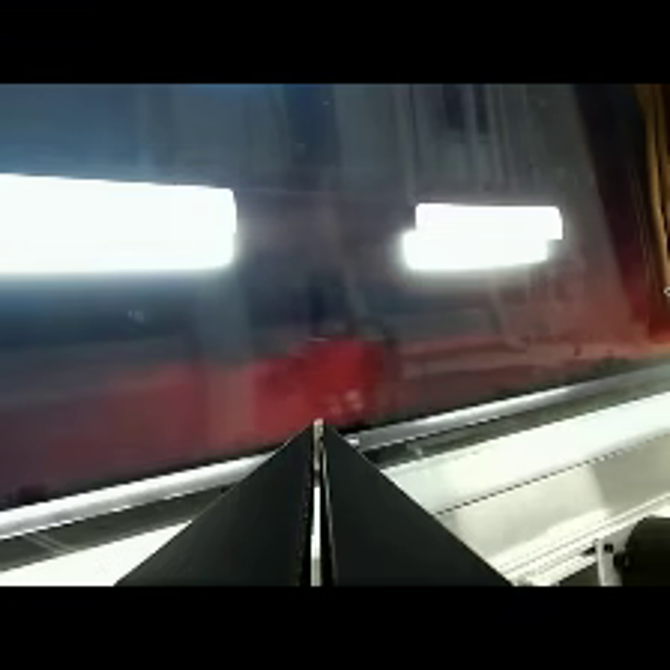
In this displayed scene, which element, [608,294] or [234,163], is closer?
[234,163]

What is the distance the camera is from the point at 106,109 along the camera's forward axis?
1.284 feet

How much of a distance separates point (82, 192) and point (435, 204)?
10.44 inches

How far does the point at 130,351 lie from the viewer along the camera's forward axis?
0.39 metres

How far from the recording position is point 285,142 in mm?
461

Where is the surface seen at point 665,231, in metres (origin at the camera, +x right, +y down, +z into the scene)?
(0.356, -0.116, 0.725)

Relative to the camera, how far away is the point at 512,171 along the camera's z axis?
59.2 cm

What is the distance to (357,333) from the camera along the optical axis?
0.48m

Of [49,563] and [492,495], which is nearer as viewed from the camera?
[49,563]

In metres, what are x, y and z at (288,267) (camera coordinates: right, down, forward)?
(-0.015, -0.050, 0.455)

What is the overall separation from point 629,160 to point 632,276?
115mm

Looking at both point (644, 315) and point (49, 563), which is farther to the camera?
point (644, 315)

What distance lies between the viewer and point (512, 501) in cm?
53.7

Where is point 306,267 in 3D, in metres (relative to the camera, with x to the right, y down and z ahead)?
(-0.004, -0.051, 0.463)

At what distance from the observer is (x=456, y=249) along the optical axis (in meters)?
0.55

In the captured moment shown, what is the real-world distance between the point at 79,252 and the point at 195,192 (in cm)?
8.0

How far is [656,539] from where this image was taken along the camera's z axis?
580mm

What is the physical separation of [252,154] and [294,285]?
3.36 inches

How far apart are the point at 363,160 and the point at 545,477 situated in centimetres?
28.1

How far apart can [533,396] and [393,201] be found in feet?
0.66

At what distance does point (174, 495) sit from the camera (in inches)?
15.65
